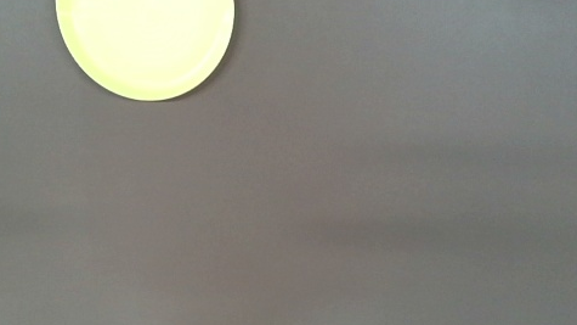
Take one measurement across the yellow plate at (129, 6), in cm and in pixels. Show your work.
Actual span ~ 18.7 cm
Edge pixels: (56, 6), (233, 6)
Span in pixels = 233 - 56 = 177 px
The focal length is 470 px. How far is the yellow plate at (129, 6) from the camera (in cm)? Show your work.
Depth = focal length * actual span / span in pixels = 470 * 18.7 / 177 = 49.7 cm
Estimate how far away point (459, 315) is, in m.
0.642
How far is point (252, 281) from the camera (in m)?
0.621
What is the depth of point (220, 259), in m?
0.609
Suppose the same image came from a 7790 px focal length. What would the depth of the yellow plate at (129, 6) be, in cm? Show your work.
Depth = focal length * actual span / span in pixels = 7790 * 18.7 / 177 = 823.0 cm
